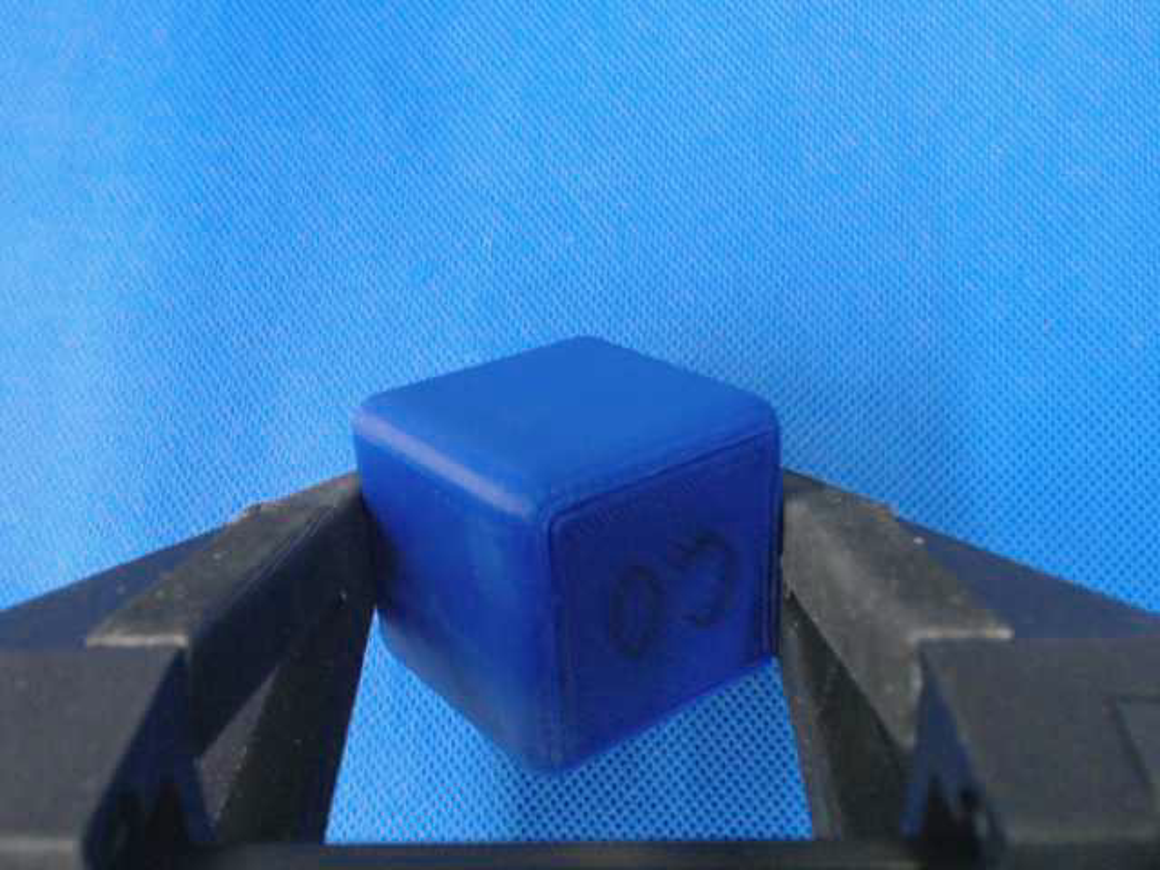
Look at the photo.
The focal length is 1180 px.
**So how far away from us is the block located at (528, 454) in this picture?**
About 12.6 centimetres.

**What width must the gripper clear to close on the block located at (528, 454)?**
About 4.7 centimetres, judging by the image.

